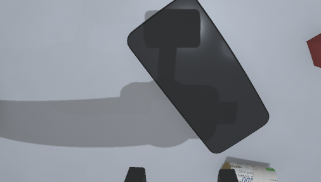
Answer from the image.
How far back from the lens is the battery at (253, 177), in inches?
I'd estimate 7.4 in.
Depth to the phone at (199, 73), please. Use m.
0.181 m from the camera.
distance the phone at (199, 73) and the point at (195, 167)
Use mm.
Roughly 114 mm.
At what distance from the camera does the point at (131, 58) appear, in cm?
It's about 19.1 cm away.
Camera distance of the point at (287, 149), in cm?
Its depth is about 20.5 cm.
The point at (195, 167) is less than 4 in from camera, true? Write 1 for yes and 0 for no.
0
